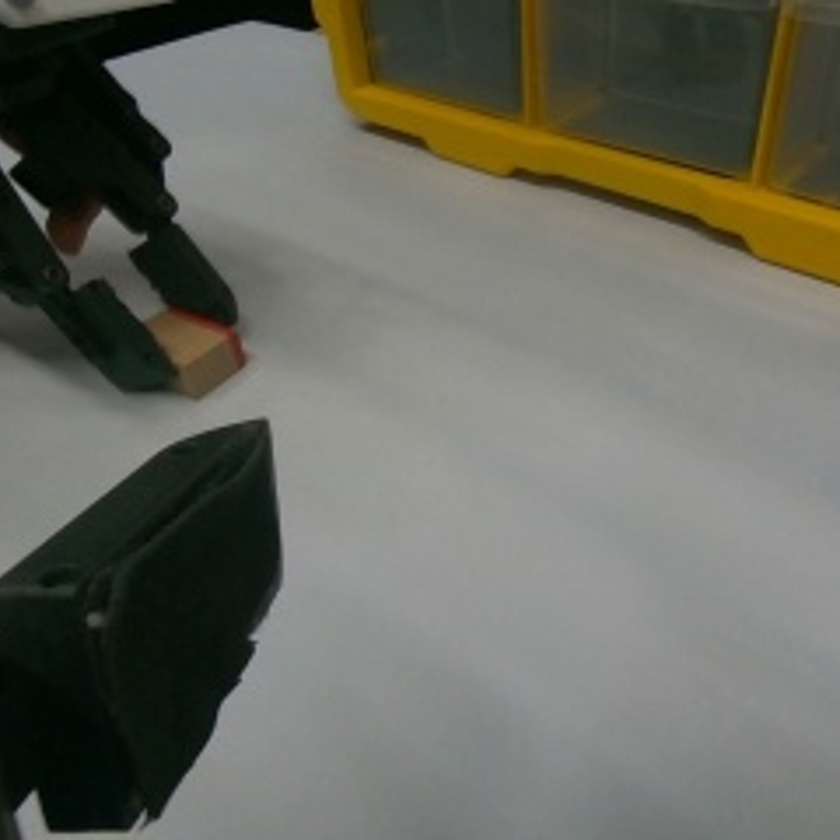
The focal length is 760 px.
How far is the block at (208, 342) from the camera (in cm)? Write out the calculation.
Actual span ≈ 2.3 cm
Endpoints: (168, 360), (232, 332)
Span in the image = √((232 − 168)² + (360 − 332)²) = 70 px
Depth = focal length × actual span ÷ span in the image = 760 × 2.3 ÷ 70 = 25.0 cm
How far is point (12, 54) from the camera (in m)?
0.21
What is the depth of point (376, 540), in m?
0.21
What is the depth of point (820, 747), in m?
0.16
